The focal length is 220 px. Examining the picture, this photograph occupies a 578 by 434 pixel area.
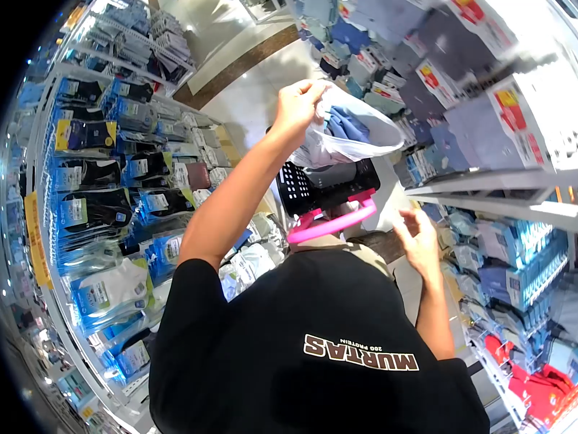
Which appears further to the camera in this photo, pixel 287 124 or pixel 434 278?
pixel 434 278

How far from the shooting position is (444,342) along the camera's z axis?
30.6 cm

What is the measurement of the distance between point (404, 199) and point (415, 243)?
116.5 centimetres

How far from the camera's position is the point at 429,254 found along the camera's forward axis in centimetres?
34.6

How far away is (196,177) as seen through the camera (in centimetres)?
90.4

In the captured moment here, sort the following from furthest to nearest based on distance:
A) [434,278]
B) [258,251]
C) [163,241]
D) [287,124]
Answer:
1. [258,251]
2. [163,241]
3. [434,278]
4. [287,124]

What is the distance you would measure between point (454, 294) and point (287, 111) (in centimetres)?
174.7

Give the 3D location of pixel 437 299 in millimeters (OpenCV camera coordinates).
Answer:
(279, 156, 329)

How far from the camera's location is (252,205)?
0.333m

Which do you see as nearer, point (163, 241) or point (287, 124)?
point (287, 124)

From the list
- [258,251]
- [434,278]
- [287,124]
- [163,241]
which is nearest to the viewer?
[287,124]

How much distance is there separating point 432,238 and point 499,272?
0.311 m

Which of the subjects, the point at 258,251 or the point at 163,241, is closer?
the point at 163,241

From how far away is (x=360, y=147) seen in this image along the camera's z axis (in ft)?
1.399

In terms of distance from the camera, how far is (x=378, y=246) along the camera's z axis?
131.1 cm

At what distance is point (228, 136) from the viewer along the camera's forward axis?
170.6 cm

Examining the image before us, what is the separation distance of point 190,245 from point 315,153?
0.341 metres

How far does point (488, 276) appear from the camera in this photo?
423mm

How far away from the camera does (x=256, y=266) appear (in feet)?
2.863

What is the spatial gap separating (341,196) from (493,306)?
1177 mm

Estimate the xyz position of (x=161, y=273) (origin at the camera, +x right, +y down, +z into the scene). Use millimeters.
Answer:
(-362, 145, 530)

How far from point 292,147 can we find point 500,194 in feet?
2.272

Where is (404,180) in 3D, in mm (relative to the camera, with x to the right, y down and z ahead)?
(567, -190, 987)
